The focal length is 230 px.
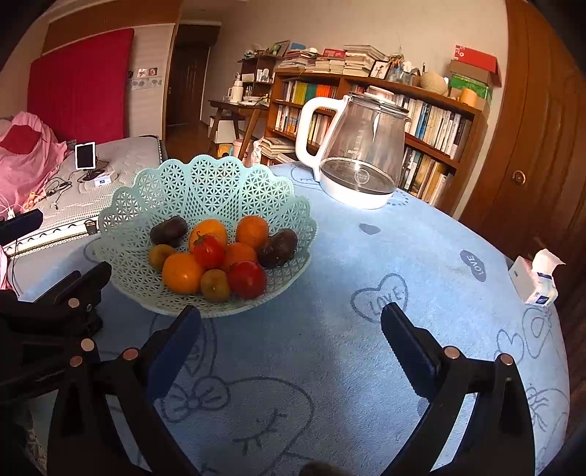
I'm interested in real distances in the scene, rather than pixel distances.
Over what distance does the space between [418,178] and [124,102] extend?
386.2 centimetres

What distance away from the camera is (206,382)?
0.128 metres

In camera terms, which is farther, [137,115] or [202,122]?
[202,122]

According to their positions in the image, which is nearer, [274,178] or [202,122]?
[274,178]

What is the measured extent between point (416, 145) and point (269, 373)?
3.557ft

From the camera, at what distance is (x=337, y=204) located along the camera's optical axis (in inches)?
14.04

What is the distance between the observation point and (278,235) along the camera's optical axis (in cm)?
20.0

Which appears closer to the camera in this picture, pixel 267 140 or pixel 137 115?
pixel 267 140

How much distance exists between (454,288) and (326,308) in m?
0.193

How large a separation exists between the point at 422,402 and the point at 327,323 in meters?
0.117

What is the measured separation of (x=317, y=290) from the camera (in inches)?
8.54

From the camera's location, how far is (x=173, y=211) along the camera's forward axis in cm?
24.6

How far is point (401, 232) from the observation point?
325 mm

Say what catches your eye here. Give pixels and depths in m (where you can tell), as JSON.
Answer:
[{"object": "blue tablecloth", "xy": [329, 277], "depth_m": 0.232}, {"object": "tissue pack", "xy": [534, 277]}, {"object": "white handle", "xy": [303, 132], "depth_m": 0.362}, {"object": "pale green lattice fruit basket", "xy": [206, 182], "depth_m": 0.270}]

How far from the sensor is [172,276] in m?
0.167

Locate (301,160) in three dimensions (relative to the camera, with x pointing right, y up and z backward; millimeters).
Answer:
(20, 148, -398)

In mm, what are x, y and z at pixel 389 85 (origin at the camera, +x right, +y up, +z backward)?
(493, 782, -855)

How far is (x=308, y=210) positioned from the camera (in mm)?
229
